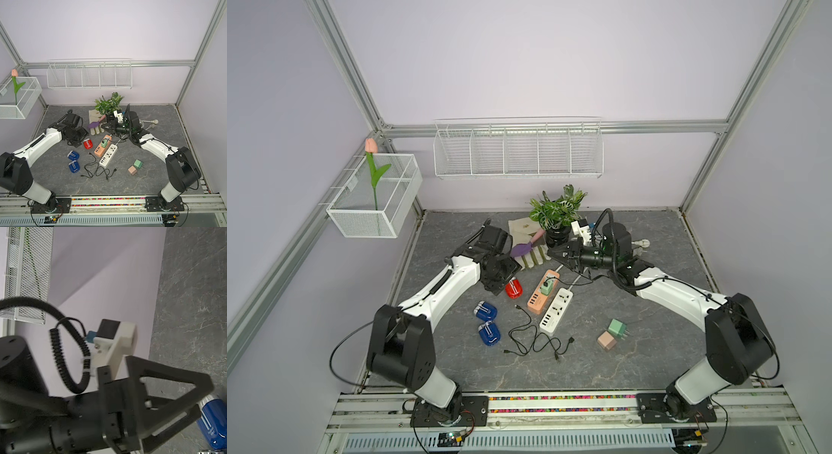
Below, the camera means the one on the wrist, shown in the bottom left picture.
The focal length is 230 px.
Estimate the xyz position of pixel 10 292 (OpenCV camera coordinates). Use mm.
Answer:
(-256, -108, 571)

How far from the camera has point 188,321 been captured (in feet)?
1.58

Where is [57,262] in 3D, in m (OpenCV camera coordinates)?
(-0.150, -0.193, 0.632)

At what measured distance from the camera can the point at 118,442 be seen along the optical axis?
192 mm

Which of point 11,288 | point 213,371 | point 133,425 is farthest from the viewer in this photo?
point 11,288

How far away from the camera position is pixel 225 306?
0.39m

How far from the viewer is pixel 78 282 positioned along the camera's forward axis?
64.9 cm

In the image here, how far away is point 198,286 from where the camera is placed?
463mm

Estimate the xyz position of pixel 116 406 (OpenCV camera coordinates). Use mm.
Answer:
(2, 54, 198)

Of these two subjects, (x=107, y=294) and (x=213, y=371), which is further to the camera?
(x=107, y=294)

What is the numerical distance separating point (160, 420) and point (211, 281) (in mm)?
316

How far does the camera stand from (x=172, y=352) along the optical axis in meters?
0.54

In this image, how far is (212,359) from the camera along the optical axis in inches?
15.92

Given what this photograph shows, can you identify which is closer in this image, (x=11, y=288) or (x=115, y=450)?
(x=115, y=450)

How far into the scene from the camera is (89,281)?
65.5 centimetres

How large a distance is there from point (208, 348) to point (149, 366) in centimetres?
23.9

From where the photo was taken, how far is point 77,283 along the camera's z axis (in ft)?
2.13

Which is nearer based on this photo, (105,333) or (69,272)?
(105,333)

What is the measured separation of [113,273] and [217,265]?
0.31 m

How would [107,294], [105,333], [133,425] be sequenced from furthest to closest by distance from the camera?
[107,294]
[105,333]
[133,425]

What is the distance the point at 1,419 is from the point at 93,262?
53.2cm

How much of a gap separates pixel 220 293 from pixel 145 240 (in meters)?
0.34

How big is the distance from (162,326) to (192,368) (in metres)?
0.17
